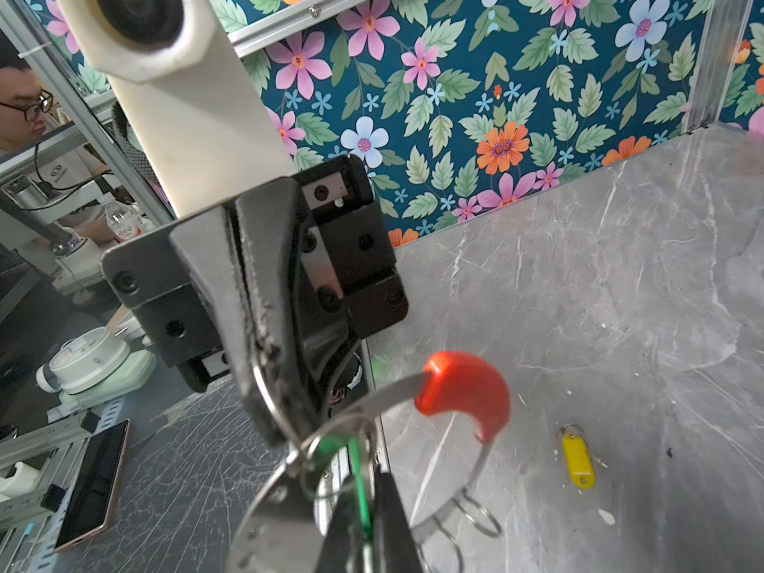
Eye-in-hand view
If the yellow key located at x=578, y=459 started tipping sideways toward the green key located at x=358, y=477, which side of the yellow key located at x=578, y=459, left or right as the camera sees it, would need a brace?
left
Would a rightward swipe starting at the green key located at x=358, y=477, as seen by the camera, head toward the yellow key located at x=578, y=459?
yes
